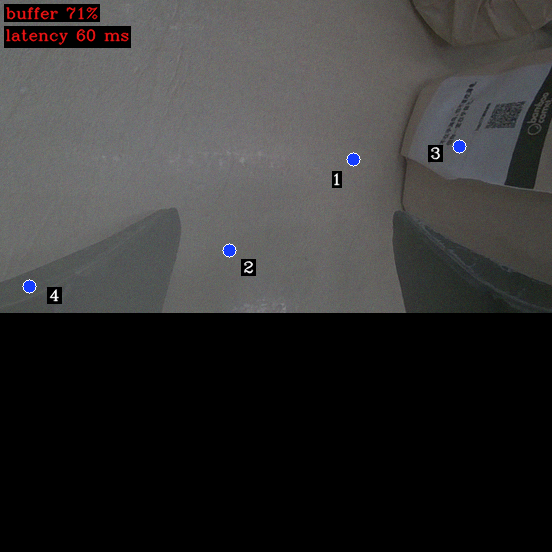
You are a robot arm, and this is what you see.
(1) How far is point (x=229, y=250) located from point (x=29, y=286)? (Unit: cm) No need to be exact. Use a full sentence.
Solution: In the real scene, point (x=229, y=250) and point (x=29, y=286) are separated by 9 cm, point to point.
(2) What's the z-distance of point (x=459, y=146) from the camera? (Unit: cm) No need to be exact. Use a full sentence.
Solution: Judging by eye, point (x=459, y=146) is 18 cm from the camera.
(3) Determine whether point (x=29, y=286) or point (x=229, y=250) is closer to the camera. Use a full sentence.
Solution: Between point (x=229, y=250) and point (x=29, y=286), the nearer to the camera turns out to be point (x=29, y=286).
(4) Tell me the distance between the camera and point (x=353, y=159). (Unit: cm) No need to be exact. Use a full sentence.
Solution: From the lens, point (x=353, y=159) is about 20 cm away.
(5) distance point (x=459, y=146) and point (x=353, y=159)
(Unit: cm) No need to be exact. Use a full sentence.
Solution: The distance from point (x=459, y=146) to point (x=353, y=159) is 5 cm.
